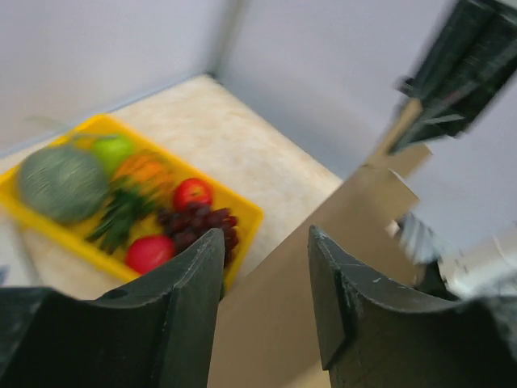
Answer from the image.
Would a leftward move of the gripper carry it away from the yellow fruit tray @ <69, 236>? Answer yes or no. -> no
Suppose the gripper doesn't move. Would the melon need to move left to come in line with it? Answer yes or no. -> no
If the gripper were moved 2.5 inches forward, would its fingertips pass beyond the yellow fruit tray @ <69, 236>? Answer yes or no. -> no
